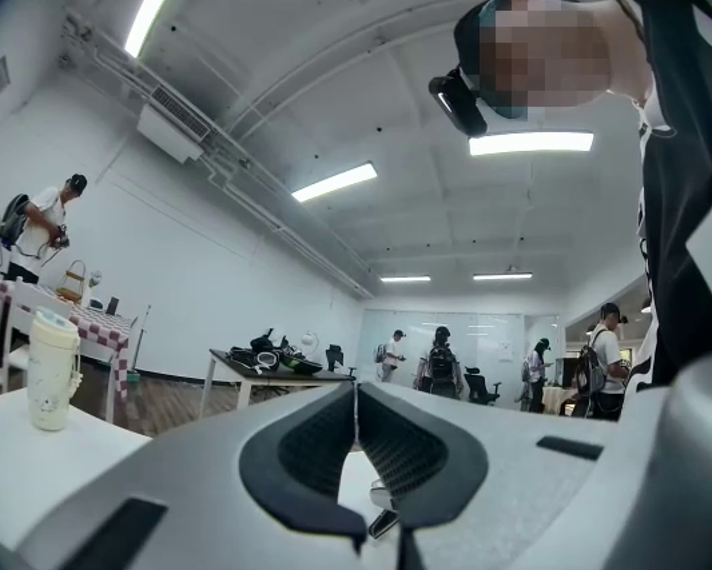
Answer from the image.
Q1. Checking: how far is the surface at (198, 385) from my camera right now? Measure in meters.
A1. 2.224 m.

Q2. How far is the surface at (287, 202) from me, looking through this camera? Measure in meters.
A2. Depth: 3.511 m.

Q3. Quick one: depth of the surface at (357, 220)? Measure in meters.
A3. Approximately 3.990 m.

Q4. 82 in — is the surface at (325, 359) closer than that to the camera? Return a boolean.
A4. false

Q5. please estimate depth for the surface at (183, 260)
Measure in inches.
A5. The depth is 86.6 in.

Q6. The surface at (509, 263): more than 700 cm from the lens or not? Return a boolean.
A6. false

